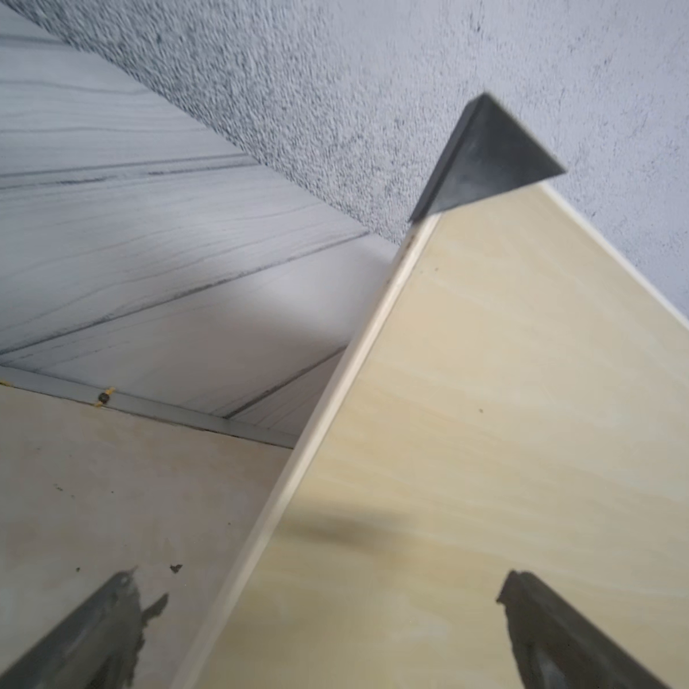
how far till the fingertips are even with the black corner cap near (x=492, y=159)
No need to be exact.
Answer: 5 cm
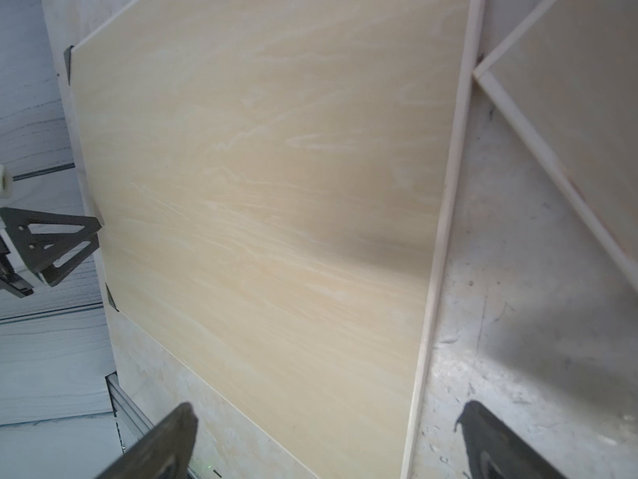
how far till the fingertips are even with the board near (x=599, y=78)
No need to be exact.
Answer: 3 cm
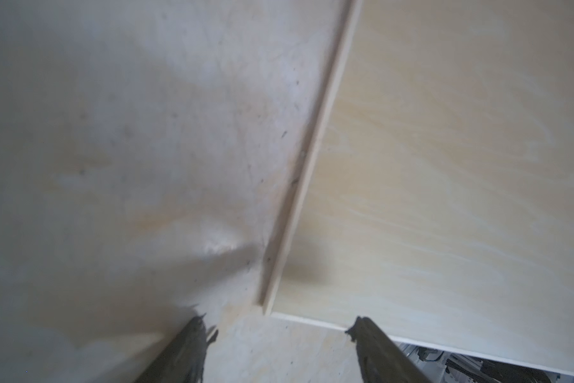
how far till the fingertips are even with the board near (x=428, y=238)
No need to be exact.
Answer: 5 cm
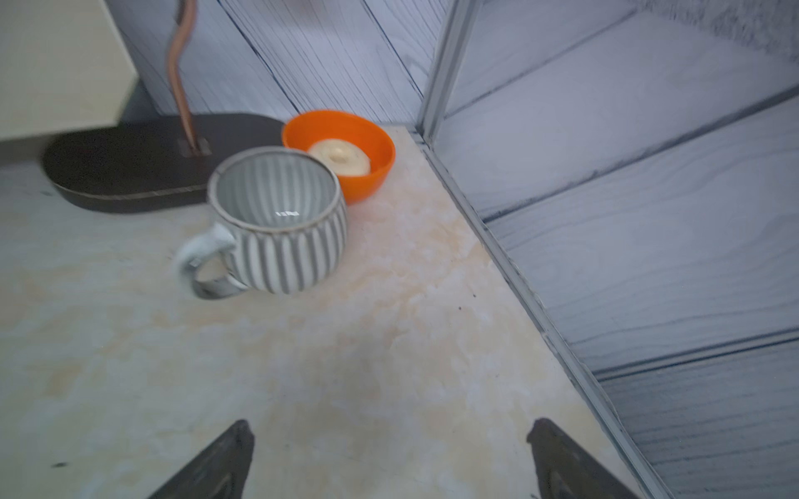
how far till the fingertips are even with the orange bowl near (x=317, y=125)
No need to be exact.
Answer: 29 cm
